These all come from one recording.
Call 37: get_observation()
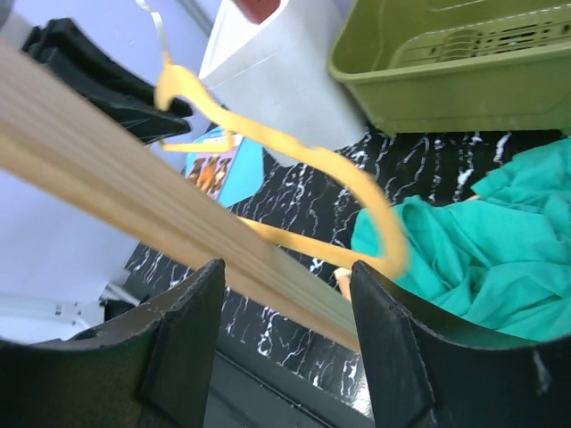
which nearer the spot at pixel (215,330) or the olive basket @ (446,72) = the spot at pixel (215,330)
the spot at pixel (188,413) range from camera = 4 inches
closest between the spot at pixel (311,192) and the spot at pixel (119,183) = the spot at pixel (119,183)
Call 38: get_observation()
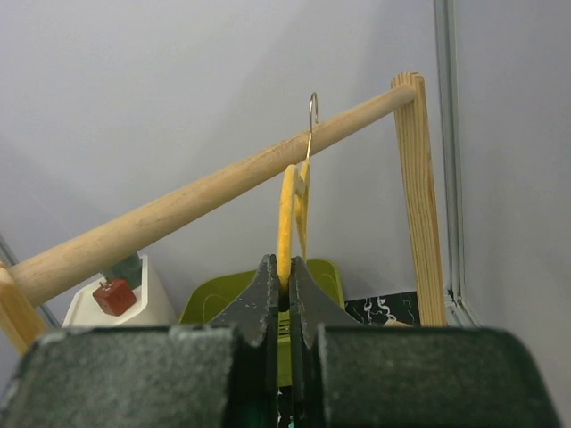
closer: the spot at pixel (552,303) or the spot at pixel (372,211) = the spot at pixel (552,303)
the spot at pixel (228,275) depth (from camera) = 37 inches
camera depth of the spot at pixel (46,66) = 30 inches
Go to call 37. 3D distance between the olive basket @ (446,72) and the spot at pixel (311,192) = 12 inches
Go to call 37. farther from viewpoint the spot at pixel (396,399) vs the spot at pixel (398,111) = the spot at pixel (398,111)
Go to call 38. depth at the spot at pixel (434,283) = 25 inches
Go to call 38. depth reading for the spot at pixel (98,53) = 29 inches
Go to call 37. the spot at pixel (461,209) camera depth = 16 inches
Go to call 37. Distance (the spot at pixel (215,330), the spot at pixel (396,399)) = 3 inches
